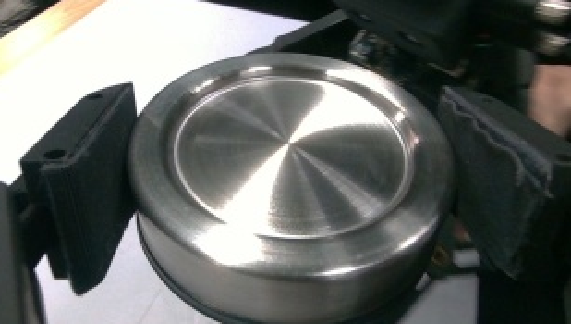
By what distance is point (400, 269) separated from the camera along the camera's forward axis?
0.081 metres

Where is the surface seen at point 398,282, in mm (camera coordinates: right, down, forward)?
(23, 24, 84)

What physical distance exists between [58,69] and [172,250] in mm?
448

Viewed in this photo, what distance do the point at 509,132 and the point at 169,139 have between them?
0.244ft

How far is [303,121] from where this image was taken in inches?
4.04

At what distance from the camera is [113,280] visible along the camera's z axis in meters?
0.277

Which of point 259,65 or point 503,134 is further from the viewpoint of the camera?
point 259,65

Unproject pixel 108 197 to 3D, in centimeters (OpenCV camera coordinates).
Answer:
(-3.8, 0.8, 8.4)

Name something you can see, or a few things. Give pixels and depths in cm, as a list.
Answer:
- round brushed-steel screw lid (289, 191): 8.8 cm

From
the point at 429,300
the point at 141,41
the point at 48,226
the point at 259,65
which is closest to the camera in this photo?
the point at 48,226

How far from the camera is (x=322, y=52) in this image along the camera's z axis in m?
0.168

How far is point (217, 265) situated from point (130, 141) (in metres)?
0.039

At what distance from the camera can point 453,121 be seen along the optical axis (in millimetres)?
100

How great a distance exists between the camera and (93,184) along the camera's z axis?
3.02 inches

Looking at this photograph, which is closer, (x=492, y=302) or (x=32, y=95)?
(x=492, y=302)

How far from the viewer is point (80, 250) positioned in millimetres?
76

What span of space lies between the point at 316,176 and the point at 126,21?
0.514 meters

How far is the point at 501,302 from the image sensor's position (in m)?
0.282
